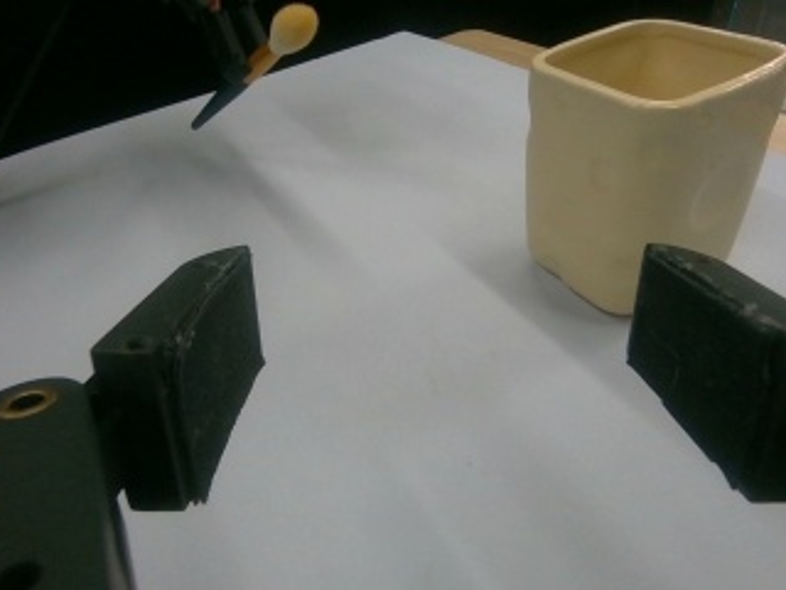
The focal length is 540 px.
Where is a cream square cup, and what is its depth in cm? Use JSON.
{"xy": [684, 133], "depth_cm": 19.2}
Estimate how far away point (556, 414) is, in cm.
22.7
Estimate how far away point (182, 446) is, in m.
0.073
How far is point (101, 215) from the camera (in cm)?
41.5
